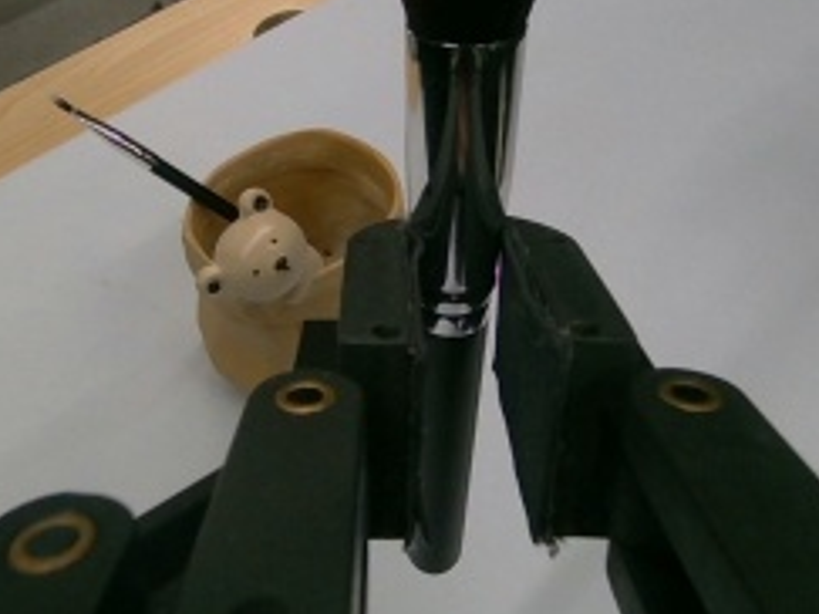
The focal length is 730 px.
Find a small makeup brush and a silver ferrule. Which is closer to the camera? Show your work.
Small makeup brush: pixel (214, 207), depth ≈ 25.4 cm
Silver ferrule: pixel (463, 75), depth ≈ 7.8 cm
Compare the depths: 7.8 < 25.4
Closer: silver ferrule
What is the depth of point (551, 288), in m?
0.082
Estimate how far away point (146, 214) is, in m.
0.355
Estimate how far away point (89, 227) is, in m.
0.350
